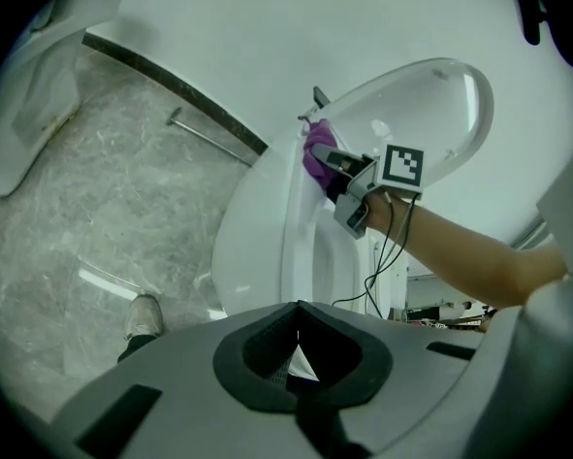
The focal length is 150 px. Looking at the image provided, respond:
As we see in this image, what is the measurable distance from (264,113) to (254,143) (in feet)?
0.62

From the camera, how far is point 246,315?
0.272ft

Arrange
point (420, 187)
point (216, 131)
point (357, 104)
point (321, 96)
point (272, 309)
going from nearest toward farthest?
point (272, 309), point (420, 187), point (357, 104), point (321, 96), point (216, 131)

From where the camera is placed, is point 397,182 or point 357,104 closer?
point 397,182

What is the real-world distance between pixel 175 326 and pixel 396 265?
6.092 ft

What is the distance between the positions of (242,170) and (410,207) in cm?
73.4

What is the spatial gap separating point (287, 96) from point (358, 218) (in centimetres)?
64.6

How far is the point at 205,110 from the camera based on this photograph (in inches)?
22.97

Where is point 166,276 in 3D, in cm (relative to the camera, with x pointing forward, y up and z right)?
(41.0, -15.7, -40.7)

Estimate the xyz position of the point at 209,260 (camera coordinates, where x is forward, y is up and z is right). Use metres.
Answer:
(0.525, -0.119, -0.293)

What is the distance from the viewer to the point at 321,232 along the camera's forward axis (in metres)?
0.52

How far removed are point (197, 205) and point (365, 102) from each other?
62.2 centimetres

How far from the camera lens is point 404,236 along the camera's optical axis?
19.1 centimetres

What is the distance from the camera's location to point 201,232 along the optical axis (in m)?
0.53

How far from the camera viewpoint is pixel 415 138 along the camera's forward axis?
29.1cm

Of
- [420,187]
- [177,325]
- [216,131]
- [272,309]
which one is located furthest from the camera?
[216,131]

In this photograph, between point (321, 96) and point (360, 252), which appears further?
point (360, 252)

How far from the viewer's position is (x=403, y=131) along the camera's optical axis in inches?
11.18

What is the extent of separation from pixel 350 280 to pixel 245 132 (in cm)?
84.4

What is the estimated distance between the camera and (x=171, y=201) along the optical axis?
18.34 inches

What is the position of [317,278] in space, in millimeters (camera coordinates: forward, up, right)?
(497, -171, 108)

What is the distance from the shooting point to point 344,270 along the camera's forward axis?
43.4 cm

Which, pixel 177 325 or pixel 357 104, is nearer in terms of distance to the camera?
pixel 357 104
